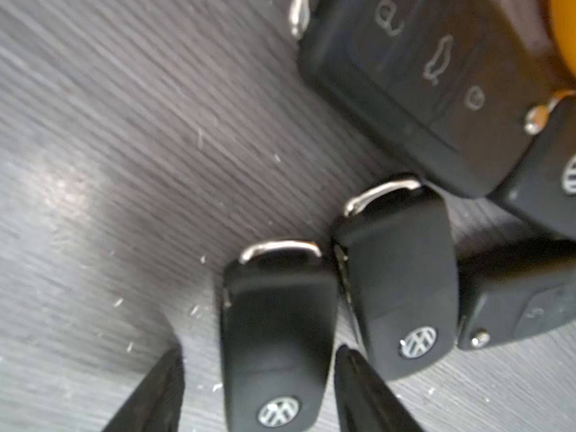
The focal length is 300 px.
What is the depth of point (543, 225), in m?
0.086
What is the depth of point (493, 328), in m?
0.097
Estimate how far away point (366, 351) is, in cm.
8.8
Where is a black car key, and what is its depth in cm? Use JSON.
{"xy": [393, 248], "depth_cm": 7.7}
